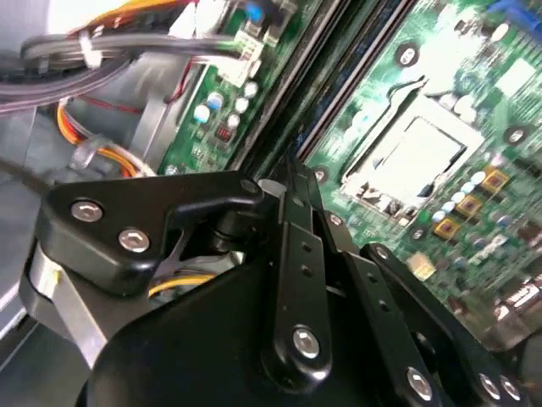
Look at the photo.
**Question:** Looking at this photo, what's the depth of the spot at (102, 303)? Roughly is fine. Use a full sentence.
**Answer:** The depth of the spot at (102, 303) is 69 mm.

**Question:** what is distance of the spot at (473, 331) to the camera
Roughly is fine. Use a full sentence.
**Answer:** The spot at (473, 331) lies at roughly 215 mm from the camera.

**Question:** Give the depth of the spot at (318, 302) relative to the camera. Roughly is fine. Use a full sentence.
**Answer:** The spot at (318, 302) is at a depth of 77 mm.

